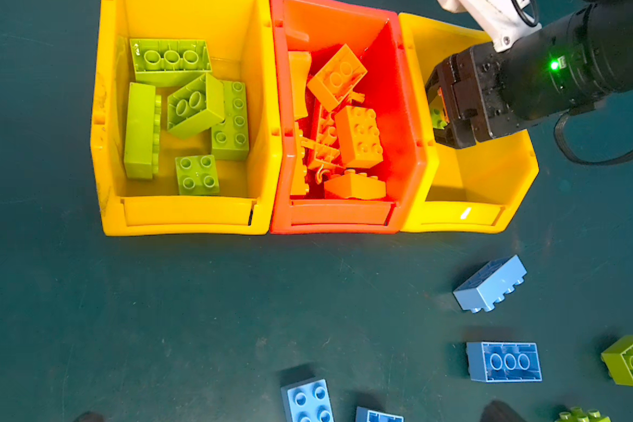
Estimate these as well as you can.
Question: Panning which way, left or right, would be a mistake if you want the lime green lego near (143, 99) centred in the shot?
Answer: right

Question: If you cut the photo in half but wanted to keep the yellow bin near (158, 1), which half would you throw away, left or right?
Answer: right

